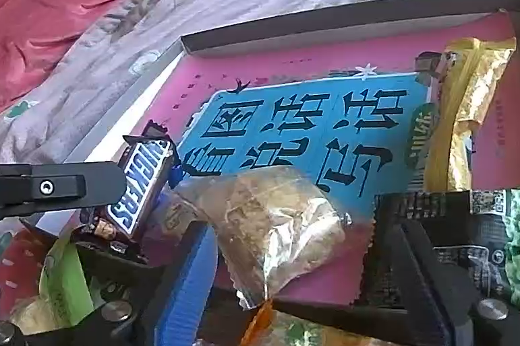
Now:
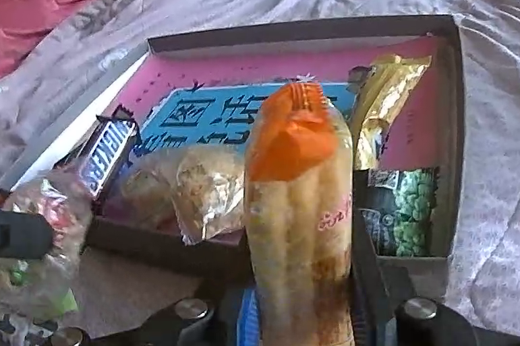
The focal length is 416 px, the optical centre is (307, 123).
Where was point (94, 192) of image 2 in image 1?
[128, 229]
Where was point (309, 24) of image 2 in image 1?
[362, 7]
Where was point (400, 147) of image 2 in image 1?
[492, 151]
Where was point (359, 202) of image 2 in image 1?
[460, 232]
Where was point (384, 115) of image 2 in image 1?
[474, 115]
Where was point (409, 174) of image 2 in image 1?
[517, 193]
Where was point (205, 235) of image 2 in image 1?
[268, 293]
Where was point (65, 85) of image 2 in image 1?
[95, 95]
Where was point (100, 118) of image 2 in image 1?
[129, 139]
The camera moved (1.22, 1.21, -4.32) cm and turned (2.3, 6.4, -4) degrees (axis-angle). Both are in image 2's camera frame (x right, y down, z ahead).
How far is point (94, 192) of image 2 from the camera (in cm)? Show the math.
In image 1: (128, 229)
Lens distortion: too large to triangulate
Estimated depth ≈ 21.4 cm
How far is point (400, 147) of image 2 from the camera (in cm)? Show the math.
In image 1: (492, 151)
Lens distortion: too large to triangulate
Estimated depth ≈ 23.7 cm
